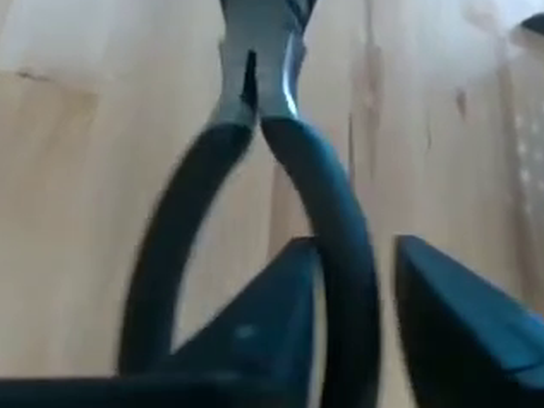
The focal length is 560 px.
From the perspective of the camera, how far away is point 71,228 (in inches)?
9.48

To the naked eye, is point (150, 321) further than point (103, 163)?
No

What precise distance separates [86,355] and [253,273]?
7.8 centimetres

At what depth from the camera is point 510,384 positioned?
5.8 cm

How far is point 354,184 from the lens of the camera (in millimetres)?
303

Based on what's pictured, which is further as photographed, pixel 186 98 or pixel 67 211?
pixel 186 98

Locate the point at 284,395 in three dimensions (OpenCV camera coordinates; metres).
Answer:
(0.002, 0.021, 0.065)

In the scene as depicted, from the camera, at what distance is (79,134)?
25.2 centimetres

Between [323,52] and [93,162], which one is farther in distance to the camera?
[323,52]

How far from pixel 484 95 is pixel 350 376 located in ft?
1.032

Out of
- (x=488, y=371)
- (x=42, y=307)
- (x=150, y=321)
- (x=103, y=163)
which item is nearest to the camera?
(x=488, y=371)

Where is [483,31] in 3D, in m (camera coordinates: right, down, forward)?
(0.152, -0.124, 0.384)

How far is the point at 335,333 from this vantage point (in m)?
0.102

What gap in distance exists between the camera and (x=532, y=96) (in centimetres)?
38.6

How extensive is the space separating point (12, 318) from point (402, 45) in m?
0.262

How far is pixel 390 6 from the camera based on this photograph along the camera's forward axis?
0.352 meters

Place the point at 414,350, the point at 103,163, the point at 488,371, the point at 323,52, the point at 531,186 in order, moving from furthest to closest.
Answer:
the point at 531,186, the point at 323,52, the point at 103,163, the point at 414,350, the point at 488,371

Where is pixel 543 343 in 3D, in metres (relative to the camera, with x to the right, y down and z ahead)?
(0.032, 0.016, 0.064)

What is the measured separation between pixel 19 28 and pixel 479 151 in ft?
0.872

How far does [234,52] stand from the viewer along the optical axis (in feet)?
0.442

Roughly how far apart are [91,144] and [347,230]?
175 mm

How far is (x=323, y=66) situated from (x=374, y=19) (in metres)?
0.058

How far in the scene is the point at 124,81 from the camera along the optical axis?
267mm
